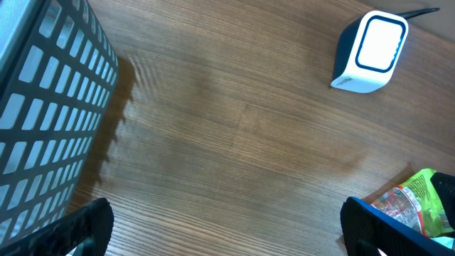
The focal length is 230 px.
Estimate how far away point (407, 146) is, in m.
0.473
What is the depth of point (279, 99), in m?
0.435
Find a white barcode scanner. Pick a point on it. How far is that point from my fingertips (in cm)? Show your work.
Where the fingertips would meet: at (226, 210), depth ≈ 9.5 cm
White barcode scanner: at (373, 36), depth ≈ 38.2 cm
Ahead = object depth - fingertip depth = 38.2 - 9.5 = 28.7 cm
Right of the fingertips ≈ 24.4 cm
Down from the fingertips ≈ -18.8 cm
Straight-line distance = sqrt(ahead^2 + right^2 + down^2) = sqrt(28.7^2 + 24.4^2 + (-18.8)^2) = 42.1 cm
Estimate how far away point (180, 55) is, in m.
0.411
